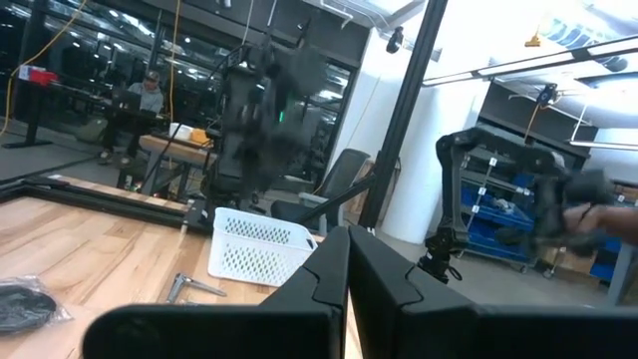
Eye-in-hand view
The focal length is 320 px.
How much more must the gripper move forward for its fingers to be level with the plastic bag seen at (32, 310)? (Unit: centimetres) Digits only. 18.6
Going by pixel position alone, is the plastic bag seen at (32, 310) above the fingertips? no
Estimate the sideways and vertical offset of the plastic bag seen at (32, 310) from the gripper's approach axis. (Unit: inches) left: 13.0, down: 7.8
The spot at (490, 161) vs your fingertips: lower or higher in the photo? higher
